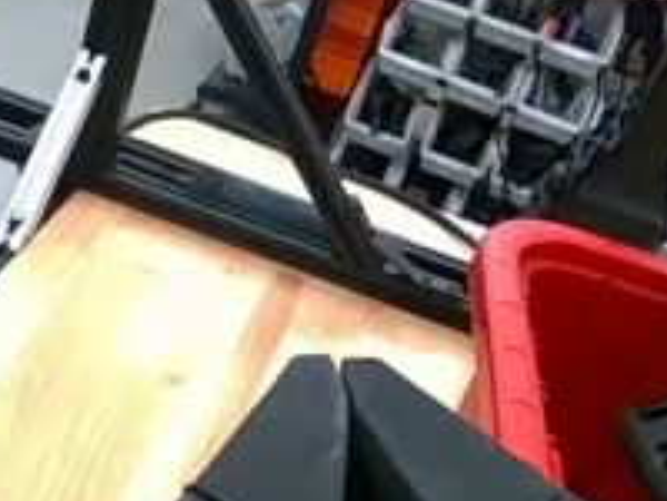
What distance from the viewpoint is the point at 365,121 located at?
2523 mm

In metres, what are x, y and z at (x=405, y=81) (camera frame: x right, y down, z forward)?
(0.152, -0.377, 2.422)

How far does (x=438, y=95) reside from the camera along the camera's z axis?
7.869 ft

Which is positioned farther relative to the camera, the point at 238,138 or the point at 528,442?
the point at 238,138

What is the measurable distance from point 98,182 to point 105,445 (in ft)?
0.882

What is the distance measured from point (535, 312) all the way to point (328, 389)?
1.379ft

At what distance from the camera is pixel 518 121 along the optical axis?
2351mm

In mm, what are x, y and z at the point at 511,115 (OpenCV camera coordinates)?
(374, -291, 2352)

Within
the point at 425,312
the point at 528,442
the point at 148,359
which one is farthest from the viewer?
the point at 425,312

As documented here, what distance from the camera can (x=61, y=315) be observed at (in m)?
0.662

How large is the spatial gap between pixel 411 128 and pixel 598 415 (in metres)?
1.960

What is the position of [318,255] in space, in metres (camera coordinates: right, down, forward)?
(-0.014, 0.003, 0.796)

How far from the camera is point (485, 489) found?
7.6 centimetres

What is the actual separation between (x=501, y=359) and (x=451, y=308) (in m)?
0.413

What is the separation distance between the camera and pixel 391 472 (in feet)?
0.269

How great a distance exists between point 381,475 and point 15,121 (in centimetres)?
77.6

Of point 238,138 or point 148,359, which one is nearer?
point 148,359

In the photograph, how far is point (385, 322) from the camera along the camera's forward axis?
31.02 inches

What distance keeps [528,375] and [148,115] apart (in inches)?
22.91

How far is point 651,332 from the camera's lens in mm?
508

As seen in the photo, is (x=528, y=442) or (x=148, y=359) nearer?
(x=528, y=442)

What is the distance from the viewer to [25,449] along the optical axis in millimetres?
559

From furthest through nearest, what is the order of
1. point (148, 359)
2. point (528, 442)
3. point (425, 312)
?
point (425, 312), point (148, 359), point (528, 442)
